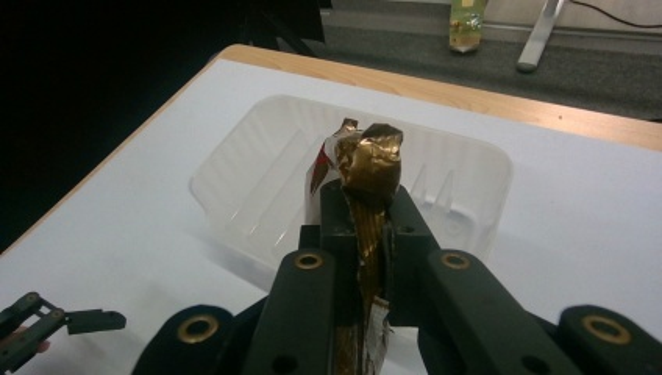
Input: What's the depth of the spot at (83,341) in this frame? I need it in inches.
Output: About 12.6 inches.
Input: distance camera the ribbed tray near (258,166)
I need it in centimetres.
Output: The ribbed tray near (258,166) sits about 34.3 centimetres away.
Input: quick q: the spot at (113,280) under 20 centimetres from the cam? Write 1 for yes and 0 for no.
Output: 0
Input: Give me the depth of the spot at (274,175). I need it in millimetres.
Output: About 319 millimetres from the camera.
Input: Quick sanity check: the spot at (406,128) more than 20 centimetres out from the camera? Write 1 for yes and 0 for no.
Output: 1
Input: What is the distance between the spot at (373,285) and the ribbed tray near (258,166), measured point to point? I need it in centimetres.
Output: My estimate is 27.7 centimetres.
